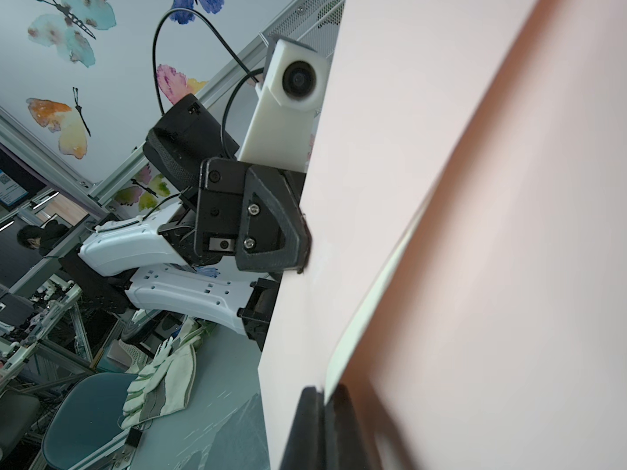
What's the depth to the spot at 438,466, in cm? Tell me briefly.
The depth of the spot at 438,466 is 6.9 centimetres.

camera to the spot at 98,78 distance pls
[cm] Tell me briefly.
The range from the camera to the spot at 98,78 is 54.4 centimetres.

How far is the spot at 341,352 from me, looking through this camera, in cm? Tell me briefly.
The range from the camera to the spot at 341,352 is 8.6 centimetres.

